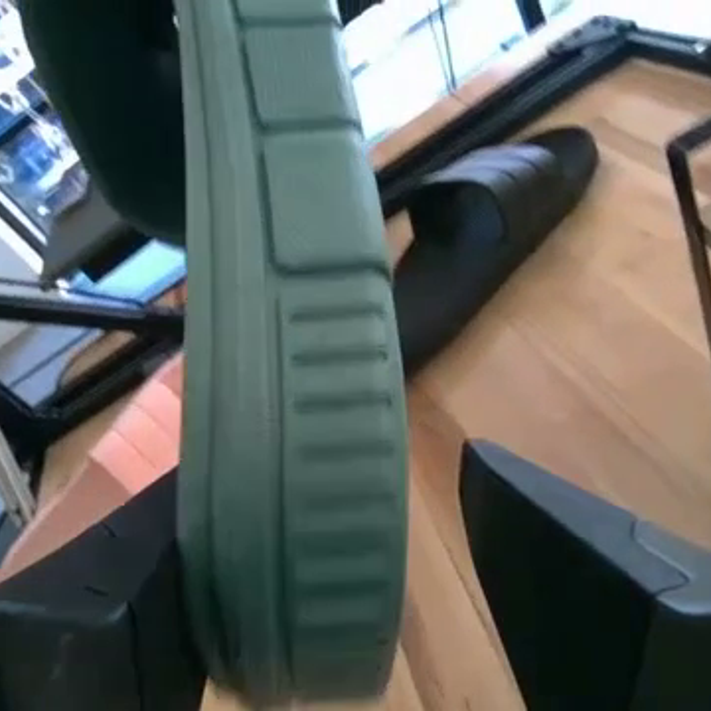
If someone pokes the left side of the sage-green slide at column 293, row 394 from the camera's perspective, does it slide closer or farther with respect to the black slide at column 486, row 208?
closer
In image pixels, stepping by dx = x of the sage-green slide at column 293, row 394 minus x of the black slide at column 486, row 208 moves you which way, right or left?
left
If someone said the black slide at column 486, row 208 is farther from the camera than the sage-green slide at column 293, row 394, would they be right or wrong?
right
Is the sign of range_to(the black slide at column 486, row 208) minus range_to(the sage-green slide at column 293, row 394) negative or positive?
positive
